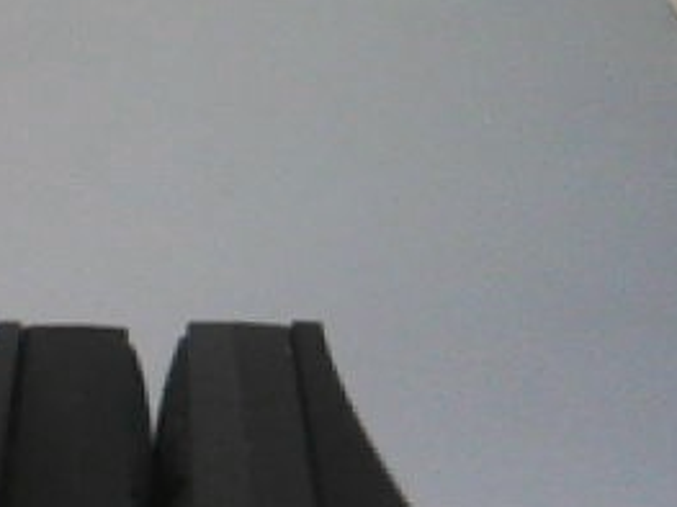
For this image, determine the depth of the point at 526,413. In m, please. Just the number.
1.25
which is deeper the point at 541,1 or the point at 57,212
point at 541,1
Looking at this photo, is the point at 567,361 farther from the camera than the point at 657,158? (Y/N)
N
Give the depth of the point at 63,111 relative to the camera. In m, please. Just the number.
1.55
How far is the point at 521,194 from me, looking through this camera? In m, please. Just the number.
1.47
